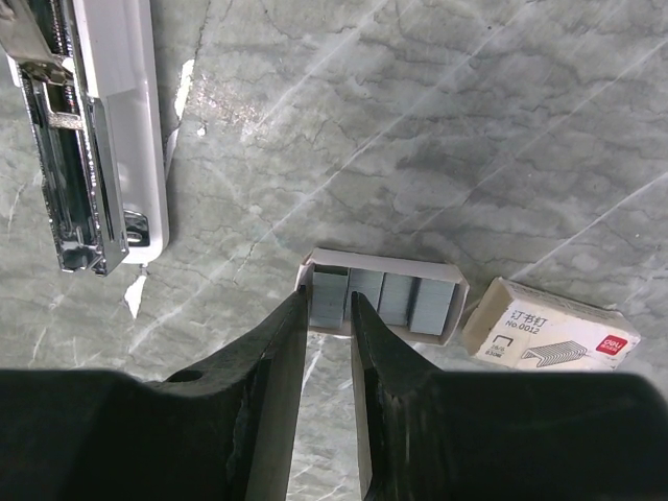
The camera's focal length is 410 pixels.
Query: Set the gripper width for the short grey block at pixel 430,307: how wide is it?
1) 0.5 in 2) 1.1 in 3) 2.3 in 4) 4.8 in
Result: 1
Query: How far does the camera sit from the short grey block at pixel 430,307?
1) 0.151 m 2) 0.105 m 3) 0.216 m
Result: 1
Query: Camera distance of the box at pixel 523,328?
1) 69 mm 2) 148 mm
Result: 2
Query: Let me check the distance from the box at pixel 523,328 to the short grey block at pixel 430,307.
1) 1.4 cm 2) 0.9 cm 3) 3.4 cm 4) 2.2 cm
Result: 3
